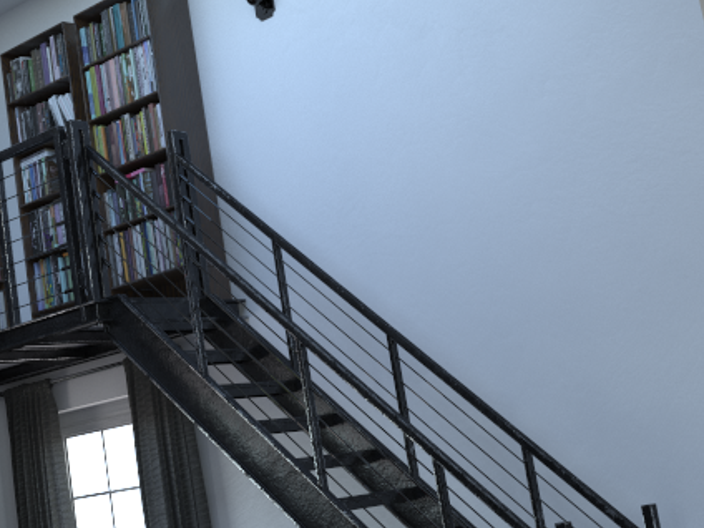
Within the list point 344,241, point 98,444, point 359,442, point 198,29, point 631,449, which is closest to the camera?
point 631,449

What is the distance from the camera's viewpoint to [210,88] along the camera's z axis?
7234mm

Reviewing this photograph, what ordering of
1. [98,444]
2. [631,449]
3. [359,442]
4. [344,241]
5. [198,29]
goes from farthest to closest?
1. [98,444]
2. [198,29]
3. [344,241]
4. [359,442]
5. [631,449]

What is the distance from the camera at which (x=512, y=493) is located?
20.0 ft

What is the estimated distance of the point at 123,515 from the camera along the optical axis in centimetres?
782

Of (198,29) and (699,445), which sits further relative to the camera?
(198,29)

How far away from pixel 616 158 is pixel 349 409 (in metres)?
1.70

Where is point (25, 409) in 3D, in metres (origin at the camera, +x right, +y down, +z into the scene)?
(-1.78, 0.80, 7.97)

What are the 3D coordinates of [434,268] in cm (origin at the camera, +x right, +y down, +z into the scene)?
(35, 2, 635)

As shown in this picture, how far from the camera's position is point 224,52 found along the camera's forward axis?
7.17 metres

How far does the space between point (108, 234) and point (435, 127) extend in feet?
6.26

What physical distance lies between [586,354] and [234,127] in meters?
2.19

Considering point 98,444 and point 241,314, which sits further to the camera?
point 98,444

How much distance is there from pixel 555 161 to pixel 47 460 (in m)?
3.40

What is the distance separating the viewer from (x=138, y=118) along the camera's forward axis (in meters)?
7.17

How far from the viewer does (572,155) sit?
5925mm

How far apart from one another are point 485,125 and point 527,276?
2.16 ft

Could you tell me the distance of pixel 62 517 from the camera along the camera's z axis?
7790 mm

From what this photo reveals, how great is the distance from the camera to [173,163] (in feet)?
22.8

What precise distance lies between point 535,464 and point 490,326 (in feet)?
1.92

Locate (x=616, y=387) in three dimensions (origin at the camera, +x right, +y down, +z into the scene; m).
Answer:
(1.01, 0.47, 5.79)

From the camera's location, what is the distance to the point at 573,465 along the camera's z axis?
5.91m
